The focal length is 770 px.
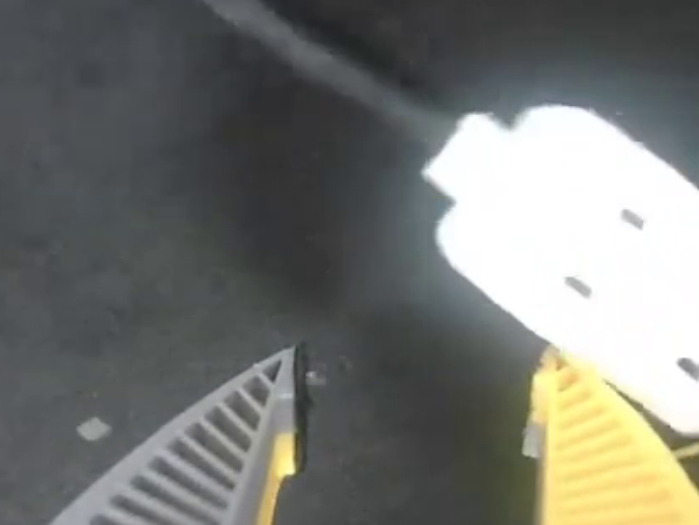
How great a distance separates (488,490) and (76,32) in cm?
11.2

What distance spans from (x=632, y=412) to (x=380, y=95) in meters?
0.06

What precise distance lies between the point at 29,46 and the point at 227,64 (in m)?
0.03

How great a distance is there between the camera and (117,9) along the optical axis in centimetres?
12.7

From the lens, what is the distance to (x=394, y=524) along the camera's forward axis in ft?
0.51

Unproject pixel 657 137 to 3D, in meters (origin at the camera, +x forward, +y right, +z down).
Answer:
(0.128, 0.052, -0.021)

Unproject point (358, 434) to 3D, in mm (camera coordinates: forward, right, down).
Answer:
(149, 2, 33)

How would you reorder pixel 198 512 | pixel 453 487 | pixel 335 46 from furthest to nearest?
pixel 453 487, pixel 335 46, pixel 198 512

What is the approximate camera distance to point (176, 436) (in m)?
0.10

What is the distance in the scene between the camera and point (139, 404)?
0.488ft

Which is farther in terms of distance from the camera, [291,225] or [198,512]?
[291,225]

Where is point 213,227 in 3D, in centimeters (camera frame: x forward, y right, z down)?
(13.8, -2.4, -0.6)

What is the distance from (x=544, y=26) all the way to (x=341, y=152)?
0.04 meters

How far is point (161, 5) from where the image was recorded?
12.7 cm

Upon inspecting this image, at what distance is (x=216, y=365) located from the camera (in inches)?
5.74

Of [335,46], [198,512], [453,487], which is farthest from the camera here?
[453,487]

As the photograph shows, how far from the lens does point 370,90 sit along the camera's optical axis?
0.422 ft

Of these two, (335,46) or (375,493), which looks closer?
(335,46)

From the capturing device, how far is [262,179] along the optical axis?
0.13m

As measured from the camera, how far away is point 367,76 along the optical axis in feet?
0.42

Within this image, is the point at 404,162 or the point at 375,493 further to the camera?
the point at 375,493

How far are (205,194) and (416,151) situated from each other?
0.04 metres
